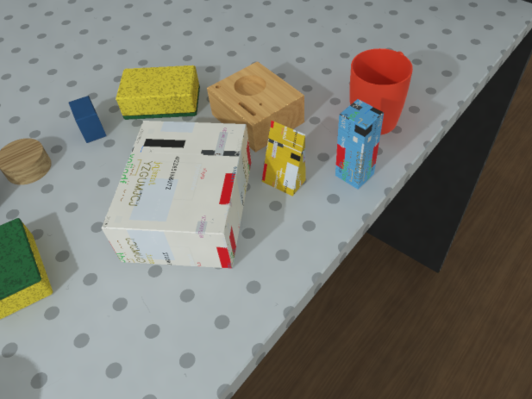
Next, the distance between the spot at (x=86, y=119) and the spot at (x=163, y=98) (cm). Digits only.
9.6
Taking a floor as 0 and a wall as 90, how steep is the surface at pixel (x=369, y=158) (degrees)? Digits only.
90
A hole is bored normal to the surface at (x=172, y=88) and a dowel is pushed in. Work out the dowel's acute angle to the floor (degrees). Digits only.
90
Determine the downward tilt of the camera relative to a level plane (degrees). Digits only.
51
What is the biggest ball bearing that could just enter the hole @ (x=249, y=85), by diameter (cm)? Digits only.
4.1
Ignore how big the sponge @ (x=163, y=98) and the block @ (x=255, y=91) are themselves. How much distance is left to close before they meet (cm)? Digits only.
2.0
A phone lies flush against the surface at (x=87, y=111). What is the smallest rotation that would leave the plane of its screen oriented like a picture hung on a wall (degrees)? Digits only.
88
